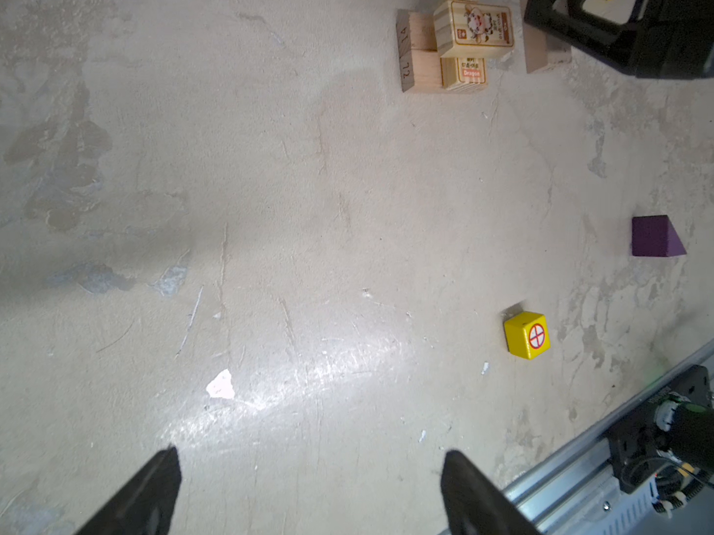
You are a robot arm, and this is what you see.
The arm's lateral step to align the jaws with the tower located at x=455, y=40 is 99 mm right.
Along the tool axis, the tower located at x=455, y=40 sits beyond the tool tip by 190 mm.
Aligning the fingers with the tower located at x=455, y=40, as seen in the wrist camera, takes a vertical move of 104 mm up.
